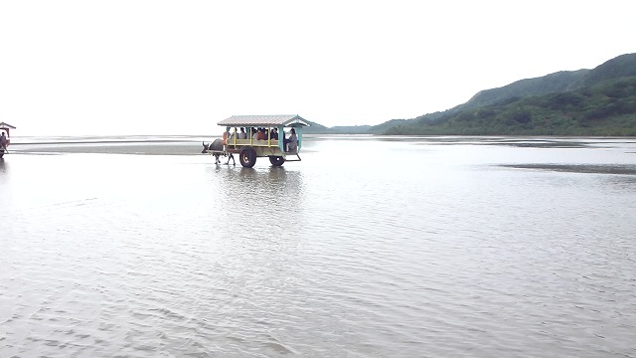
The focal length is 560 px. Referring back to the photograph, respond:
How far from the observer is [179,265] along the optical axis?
9867 millimetres

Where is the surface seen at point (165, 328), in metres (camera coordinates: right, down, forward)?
(-1.79, 1.76, 6.63)

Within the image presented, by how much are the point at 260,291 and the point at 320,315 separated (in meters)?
1.37

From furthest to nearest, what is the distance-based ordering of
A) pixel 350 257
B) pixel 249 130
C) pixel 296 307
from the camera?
1. pixel 249 130
2. pixel 350 257
3. pixel 296 307

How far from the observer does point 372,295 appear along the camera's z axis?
8023 mm

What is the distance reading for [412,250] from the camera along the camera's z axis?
11117 mm

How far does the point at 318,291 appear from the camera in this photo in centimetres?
823

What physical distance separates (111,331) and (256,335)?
5.54ft

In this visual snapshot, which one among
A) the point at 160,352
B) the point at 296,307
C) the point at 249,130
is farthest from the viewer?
the point at 249,130

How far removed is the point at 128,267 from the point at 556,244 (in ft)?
28.1

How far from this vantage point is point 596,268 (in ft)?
32.0

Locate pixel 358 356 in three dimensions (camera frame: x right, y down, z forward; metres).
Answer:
(0.41, 1.82, 5.80)

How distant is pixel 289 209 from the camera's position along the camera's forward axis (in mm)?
17000

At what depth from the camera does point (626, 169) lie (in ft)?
111

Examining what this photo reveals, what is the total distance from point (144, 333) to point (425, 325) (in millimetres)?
3295

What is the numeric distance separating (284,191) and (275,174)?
8.79 meters

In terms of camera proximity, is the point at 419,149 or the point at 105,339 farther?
the point at 419,149

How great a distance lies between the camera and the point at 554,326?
6762 millimetres

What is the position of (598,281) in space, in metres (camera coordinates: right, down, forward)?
(4.40, 1.61, 8.85)

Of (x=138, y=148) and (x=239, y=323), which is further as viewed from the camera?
(x=138, y=148)

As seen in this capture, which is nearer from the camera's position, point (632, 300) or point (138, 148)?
point (632, 300)

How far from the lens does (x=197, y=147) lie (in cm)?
7512

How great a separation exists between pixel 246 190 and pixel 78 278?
13549mm
